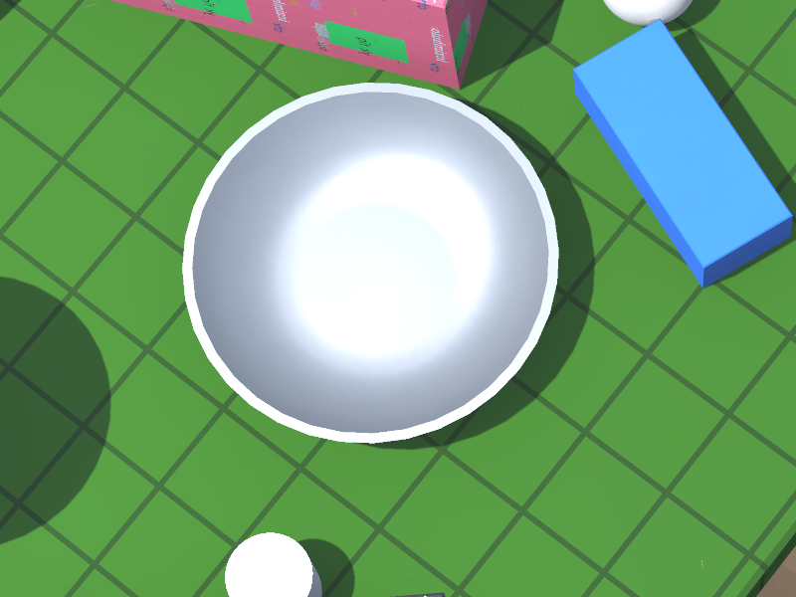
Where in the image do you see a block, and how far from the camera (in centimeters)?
[682,153], 89.9 centimeters

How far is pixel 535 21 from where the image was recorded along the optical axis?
0.939 metres

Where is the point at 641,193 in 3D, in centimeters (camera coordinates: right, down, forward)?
(7.5, -3.2, 91.8)

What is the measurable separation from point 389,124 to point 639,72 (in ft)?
0.256

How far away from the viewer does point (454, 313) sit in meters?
0.909

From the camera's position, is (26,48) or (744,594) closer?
(744,594)

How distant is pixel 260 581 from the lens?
0.869 m

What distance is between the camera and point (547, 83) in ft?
3.059

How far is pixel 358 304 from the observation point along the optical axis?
913 millimetres

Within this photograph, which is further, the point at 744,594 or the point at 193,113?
the point at 193,113

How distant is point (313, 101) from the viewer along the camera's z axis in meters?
0.912

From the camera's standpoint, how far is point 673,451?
895mm

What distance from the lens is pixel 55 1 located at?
954mm

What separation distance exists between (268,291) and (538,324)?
0.087 m

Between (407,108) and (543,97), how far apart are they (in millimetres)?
46

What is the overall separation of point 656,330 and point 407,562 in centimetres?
10.3

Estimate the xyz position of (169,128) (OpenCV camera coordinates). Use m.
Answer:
(-0.072, -0.053, 0.939)
